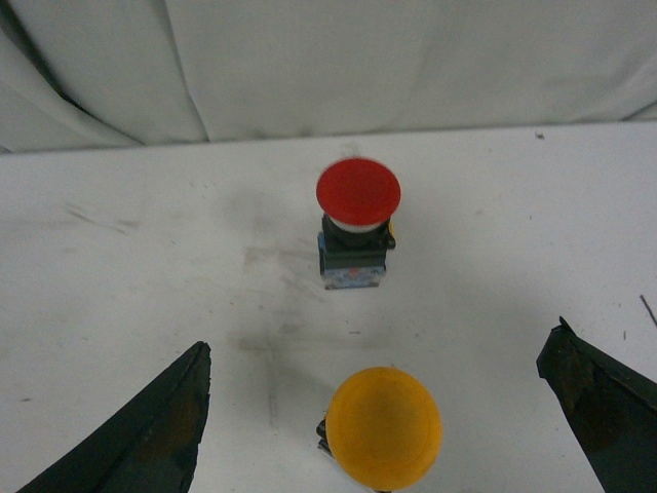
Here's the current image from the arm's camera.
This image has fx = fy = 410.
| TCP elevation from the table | 122 millimetres |
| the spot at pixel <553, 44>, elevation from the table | 79 millimetres |
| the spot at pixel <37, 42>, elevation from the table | 96 millimetres |
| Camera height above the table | 220 millimetres |
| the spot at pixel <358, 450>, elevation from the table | 77 millimetres |
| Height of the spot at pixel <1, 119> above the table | 45 millimetres |
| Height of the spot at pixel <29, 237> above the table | 0 millimetres |
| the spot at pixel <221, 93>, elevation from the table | 55 millimetres |
